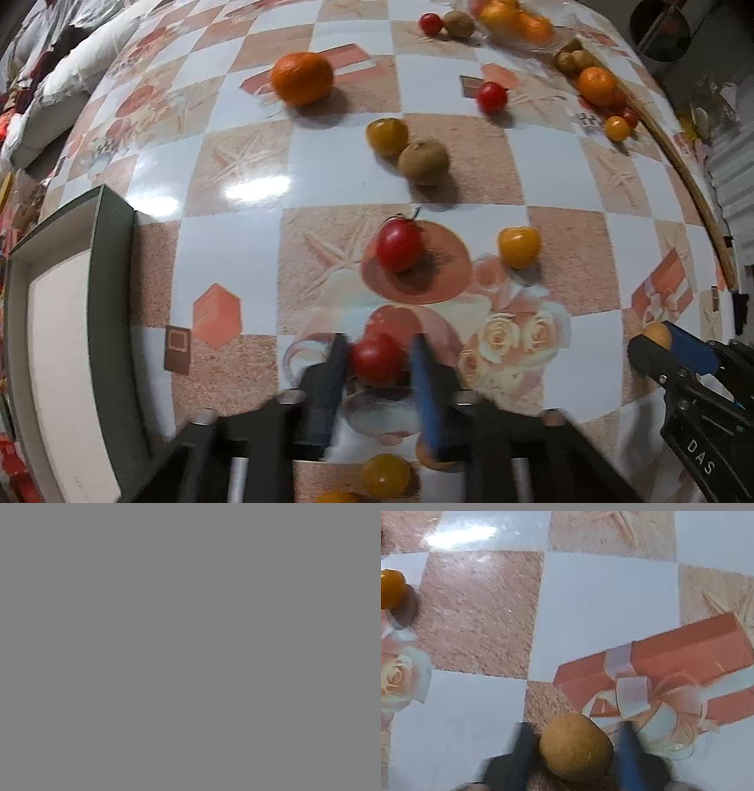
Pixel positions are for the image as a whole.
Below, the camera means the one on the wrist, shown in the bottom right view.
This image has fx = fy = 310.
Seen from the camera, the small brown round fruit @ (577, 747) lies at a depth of 4.1 in.
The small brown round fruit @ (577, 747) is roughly 1.1 in across.
